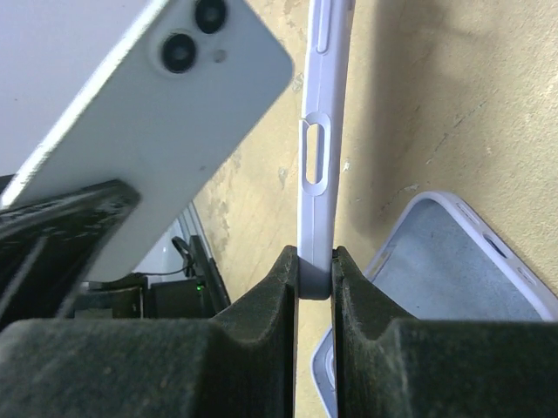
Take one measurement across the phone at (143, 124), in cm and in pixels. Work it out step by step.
Physical size ≈ 6.6 cm
Edge pixels: (87, 81), (210, 177)
Size in pixels = √((210 - 87)² + (177 - 81)²) = 156 px
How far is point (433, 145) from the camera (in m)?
0.163
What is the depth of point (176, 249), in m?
0.519
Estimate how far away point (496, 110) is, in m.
0.137
